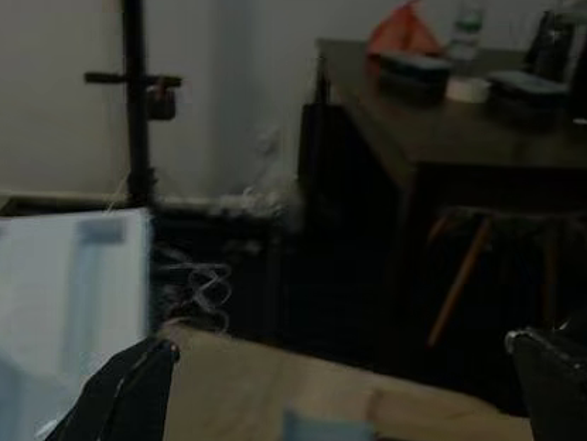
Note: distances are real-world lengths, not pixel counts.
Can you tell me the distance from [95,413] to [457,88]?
1.116 meters

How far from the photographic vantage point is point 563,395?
88 mm

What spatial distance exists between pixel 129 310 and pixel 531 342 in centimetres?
21.8

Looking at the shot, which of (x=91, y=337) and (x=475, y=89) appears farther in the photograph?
(x=475, y=89)

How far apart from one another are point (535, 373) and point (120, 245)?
0.804 ft

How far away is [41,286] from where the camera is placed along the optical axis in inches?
11.31

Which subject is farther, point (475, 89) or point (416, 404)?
point (475, 89)

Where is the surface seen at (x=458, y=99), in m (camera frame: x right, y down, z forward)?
(0.309, -0.224, 1.100)

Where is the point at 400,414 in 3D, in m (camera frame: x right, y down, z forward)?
(0.060, 0.109, 0.318)

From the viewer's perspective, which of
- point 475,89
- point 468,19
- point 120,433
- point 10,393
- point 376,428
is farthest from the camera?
point 468,19

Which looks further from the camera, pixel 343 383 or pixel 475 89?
pixel 475 89

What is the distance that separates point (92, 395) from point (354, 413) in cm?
25.8

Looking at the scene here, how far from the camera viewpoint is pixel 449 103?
1.073 m

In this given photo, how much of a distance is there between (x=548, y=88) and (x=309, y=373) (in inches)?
36.43

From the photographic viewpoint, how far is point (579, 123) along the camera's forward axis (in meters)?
1.006

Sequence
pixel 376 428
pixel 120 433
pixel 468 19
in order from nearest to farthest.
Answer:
pixel 120 433
pixel 376 428
pixel 468 19

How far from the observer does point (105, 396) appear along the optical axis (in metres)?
0.081

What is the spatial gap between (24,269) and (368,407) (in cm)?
19.9

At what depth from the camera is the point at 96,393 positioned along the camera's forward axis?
0.082 meters

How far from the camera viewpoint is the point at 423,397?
1.091ft

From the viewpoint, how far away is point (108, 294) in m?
0.286

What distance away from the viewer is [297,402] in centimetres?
32.5

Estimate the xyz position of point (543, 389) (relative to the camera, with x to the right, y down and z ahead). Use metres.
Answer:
(0.042, 0.028, 0.095)
